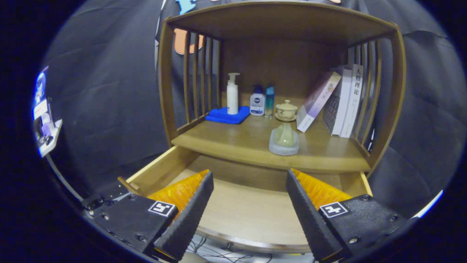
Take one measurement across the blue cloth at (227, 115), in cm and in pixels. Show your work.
Actual size ≈ 16.3 cm
Opposite edges: (206, 116), (248, 115)
Size in pixels = √((248 − 206)² + (116 − 115)²) = 42 px
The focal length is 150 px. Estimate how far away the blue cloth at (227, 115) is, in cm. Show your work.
Distance = focal length × actual size ÷ size in pixels = 150 × 16.3 ÷ 42 = 58.2 cm
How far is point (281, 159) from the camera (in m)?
0.32
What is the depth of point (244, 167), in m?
0.43
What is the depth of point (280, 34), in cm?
43.5
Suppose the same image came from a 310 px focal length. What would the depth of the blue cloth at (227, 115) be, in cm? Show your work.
Distance = focal length × actual size ÷ size in pixels = 310 × 16.3 ÷ 42 = 120.3 cm
